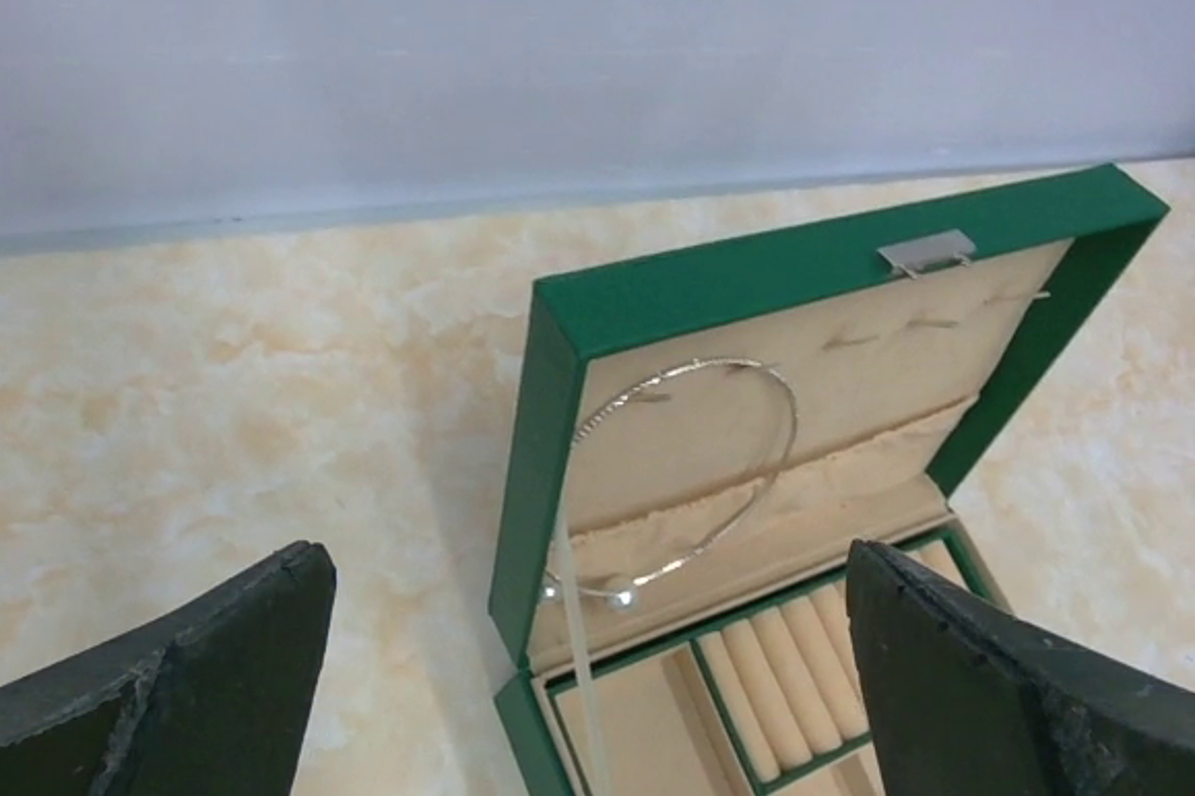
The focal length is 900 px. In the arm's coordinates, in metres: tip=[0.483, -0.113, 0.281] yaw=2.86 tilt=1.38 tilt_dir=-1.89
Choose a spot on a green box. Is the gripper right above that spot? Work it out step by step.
Green box: pixel (774, 285)
Where the gripper would land: (449, 791)
Gap right in the picture: about 0.060 m
Gap up in the picture: about 0.100 m
Picture right, in the arm's axes = (cos(yaw), sin(yaw)) = (cos(2.86), sin(2.86)) = (-0.961, 0.278)
Picture up, in the arm's axes = (-sin(yaw), cos(yaw)) = (-0.278, -0.961)
Move = gap right * picture right + gap up * picture up = 0.060 * (-0.961, 0.278) + 0.100 * (-0.278, -0.961) = (-0.085, -0.079) m
Target = tip + move = (0.483, -0.113) + (-0.085, -0.079) = (0.398, -0.192) m
Length of the move = sqrt((-0.085)^2 + (-0.079)^2) = 0.116 m
Lined up (within 0.02 m)? 0.116 >= 0.02, so no
